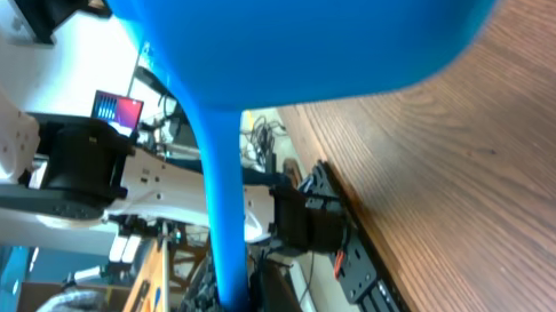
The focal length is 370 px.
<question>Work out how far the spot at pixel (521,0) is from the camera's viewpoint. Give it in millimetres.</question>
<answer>424 mm</answer>
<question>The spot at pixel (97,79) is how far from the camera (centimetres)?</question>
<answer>323.1 cm</answer>
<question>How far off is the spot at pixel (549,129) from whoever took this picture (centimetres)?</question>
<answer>37.0 cm</answer>
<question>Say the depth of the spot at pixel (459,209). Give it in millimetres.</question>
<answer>436 mm</answer>
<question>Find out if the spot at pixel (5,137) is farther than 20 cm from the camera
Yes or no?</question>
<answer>yes</answer>
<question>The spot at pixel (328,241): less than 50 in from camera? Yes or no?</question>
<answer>yes</answer>
